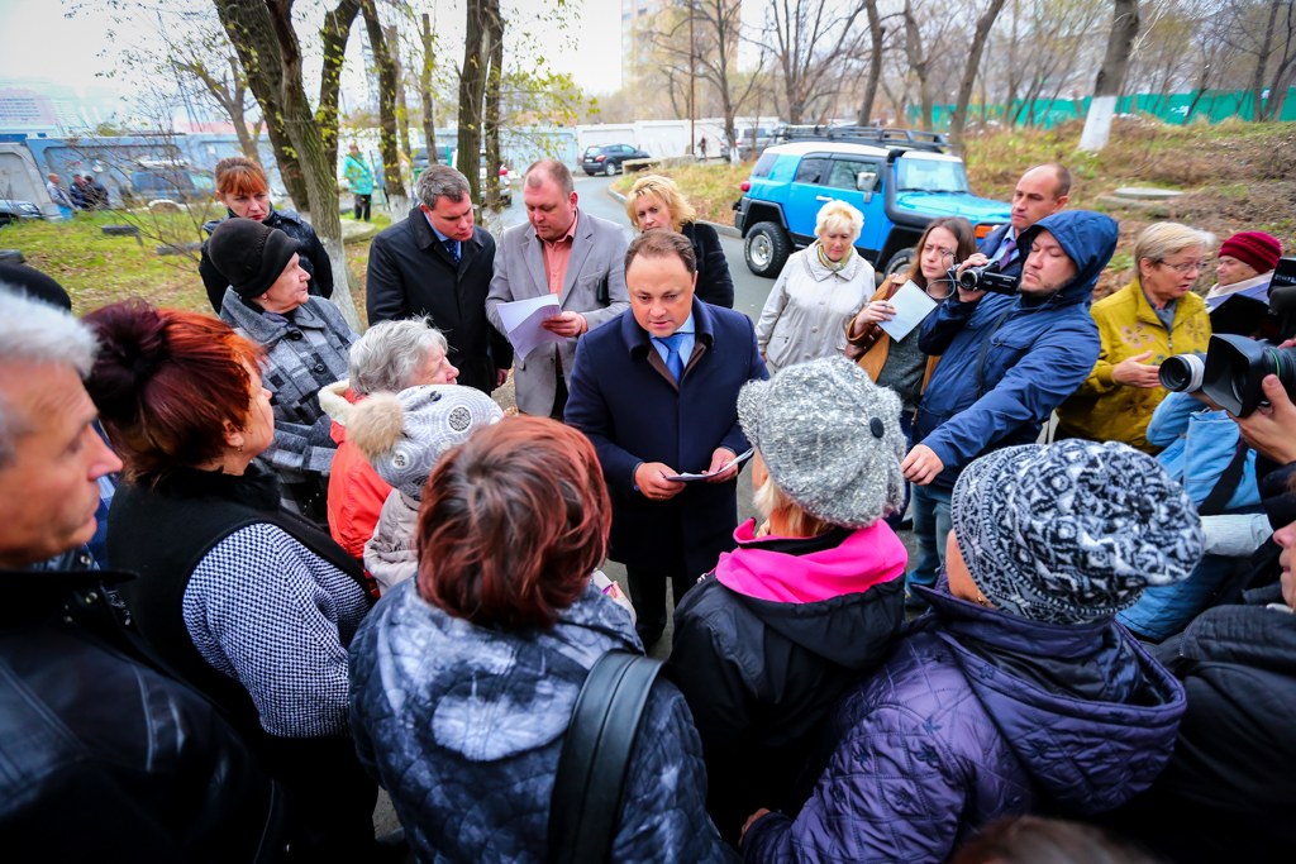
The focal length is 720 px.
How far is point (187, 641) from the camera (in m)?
1.223
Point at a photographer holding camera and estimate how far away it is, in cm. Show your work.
Location: (1004, 362)
Edge pixels: (910, 602), (1085, 214)
Apparent size = sqrt((1085 - 910)^2 + (602 - 214)^2) = 426 px
Actual size: about 113.8 cm
Distance from the camera = focal length * actual size / apparent size = 720 * 113.8 / 426 = 192.3 cm
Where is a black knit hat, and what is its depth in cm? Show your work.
Location: (251, 254)
Edge pixels: (208, 244), (286, 265)
Apparent size = sqrt((286 - 208)^2 + (265 - 244)^2) = 81 px
Actual size: about 22.4 cm
Distance from the camera = focal length * actual size / apparent size = 720 * 22.4 / 81 = 199.1 cm
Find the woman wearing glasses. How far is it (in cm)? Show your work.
Location: (906, 352)
Edge pixels: (887, 523), (937, 219)
Apparent size = sqrt((937 - 887)^2 + (523 - 219)^2) = 308 px
Actual size: about 108.3 cm
Distance from the camera = focal length * actual size / apparent size = 720 * 108.3 / 308 = 253.2 cm
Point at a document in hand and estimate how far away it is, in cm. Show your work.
Location: (715, 472)
Edge pixels: (667, 480), (754, 450)
Apparent size = sqrt((754 - 667)^2 + (480 - 450)^2) = 92 px
Actual size: about 20.8 cm
Distance from the camera = focal length * actual size / apparent size = 720 * 20.8 / 92 = 162.8 cm
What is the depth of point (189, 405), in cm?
121.5
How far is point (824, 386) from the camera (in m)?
1.166
